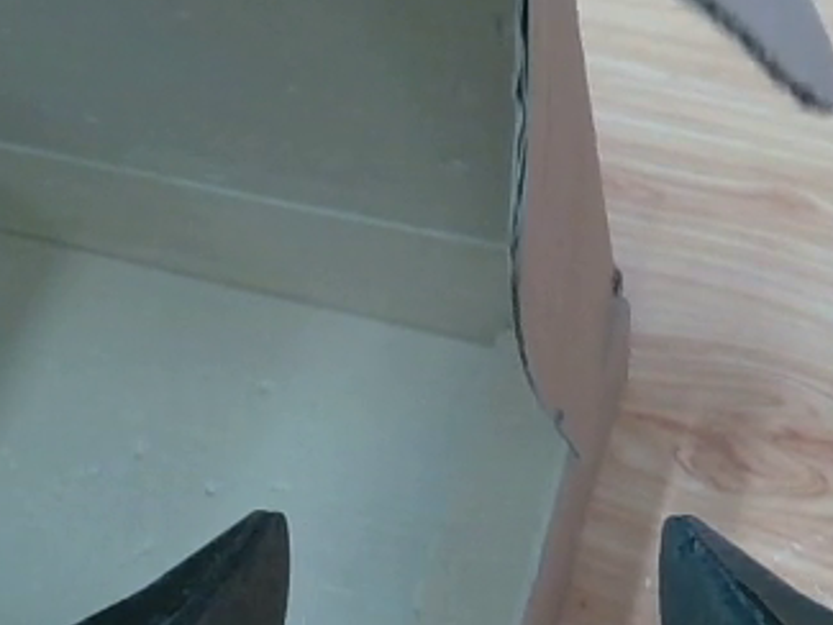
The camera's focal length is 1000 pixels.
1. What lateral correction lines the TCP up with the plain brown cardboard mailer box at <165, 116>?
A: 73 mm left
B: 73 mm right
A: 73 mm left
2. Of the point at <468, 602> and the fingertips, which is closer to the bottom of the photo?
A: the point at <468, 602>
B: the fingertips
A: the point at <468, 602>
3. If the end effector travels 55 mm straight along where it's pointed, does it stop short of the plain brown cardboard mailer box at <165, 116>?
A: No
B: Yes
B: Yes
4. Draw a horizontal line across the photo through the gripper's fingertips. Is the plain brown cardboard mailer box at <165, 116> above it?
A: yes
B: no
A: yes
